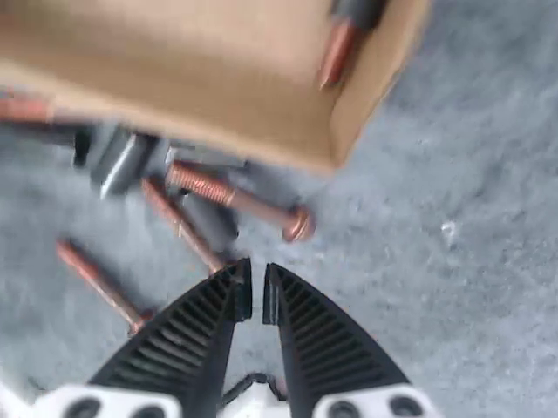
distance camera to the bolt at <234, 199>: 17.5 cm
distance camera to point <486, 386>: 26.5 cm
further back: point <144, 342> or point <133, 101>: point <133, 101>
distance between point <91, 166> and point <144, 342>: 12.7 cm
